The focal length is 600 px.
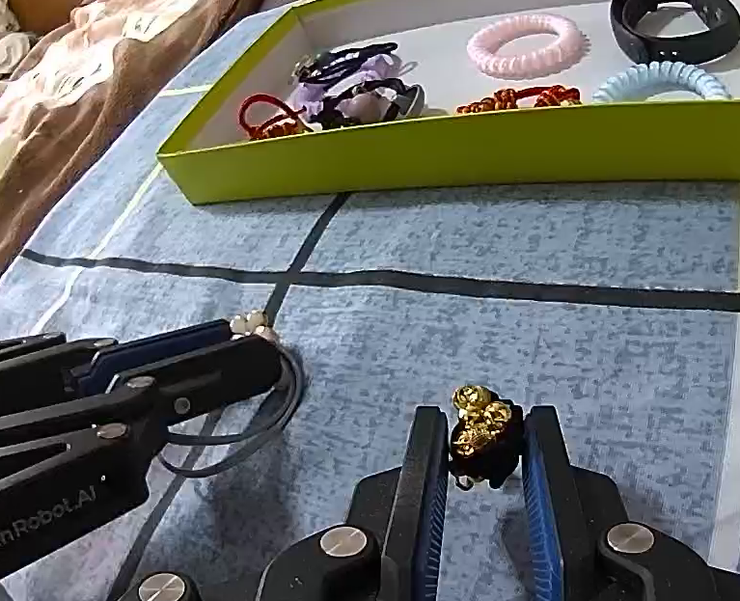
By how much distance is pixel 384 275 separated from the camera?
195 millimetres

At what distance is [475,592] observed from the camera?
0.12 meters

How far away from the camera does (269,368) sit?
7.13 inches

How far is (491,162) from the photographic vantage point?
0.633ft

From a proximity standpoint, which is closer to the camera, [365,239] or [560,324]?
[560,324]

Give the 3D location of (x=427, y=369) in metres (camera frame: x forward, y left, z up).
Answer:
(0.165, -0.016, -0.019)

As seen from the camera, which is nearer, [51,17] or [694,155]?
[694,155]

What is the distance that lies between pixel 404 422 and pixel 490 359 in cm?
2.9

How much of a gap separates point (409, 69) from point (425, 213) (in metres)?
0.11

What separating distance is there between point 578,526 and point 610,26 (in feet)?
0.79

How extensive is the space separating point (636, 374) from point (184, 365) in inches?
4.80

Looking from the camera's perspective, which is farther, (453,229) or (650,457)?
(453,229)

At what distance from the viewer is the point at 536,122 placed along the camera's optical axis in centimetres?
17.2

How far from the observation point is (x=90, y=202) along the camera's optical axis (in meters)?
0.36

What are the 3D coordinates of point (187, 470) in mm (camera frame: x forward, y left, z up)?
(178, 59, -53)

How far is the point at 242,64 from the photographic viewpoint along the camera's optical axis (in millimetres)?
314

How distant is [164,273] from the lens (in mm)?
256

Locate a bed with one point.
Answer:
(175,15)
